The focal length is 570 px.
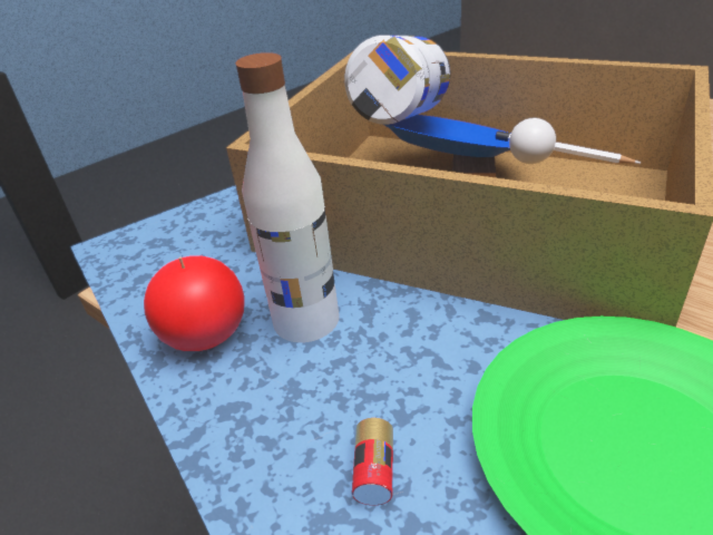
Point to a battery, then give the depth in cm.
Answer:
(373, 461), 36.6 cm

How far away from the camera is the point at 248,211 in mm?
428

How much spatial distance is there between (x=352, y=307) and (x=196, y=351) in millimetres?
142

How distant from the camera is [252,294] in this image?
551mm

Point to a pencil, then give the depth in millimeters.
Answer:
(578, 151), 578 millimeters

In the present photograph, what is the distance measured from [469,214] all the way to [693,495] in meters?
0.245

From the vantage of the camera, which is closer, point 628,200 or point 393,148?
point 628,200

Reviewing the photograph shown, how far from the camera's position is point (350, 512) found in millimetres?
368

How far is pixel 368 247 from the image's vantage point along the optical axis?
0.535 metres

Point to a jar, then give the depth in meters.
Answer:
(396,77), 0.548 meters

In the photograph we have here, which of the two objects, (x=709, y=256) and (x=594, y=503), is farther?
(x=709, y=256)

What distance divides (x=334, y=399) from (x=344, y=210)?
0.173m

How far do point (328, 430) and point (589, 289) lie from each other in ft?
0.772

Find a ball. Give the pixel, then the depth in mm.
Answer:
[533, 140], 528 mm

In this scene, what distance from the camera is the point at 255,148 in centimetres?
40.2

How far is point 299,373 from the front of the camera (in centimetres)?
46.5

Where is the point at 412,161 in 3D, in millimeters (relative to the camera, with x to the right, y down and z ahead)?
(72, -136, 734)

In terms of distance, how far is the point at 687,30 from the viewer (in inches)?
31.10

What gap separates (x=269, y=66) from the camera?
367 millimetres

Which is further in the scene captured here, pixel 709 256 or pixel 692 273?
pixel 709 256

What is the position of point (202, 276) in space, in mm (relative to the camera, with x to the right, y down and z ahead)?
(-123, 8, 459)
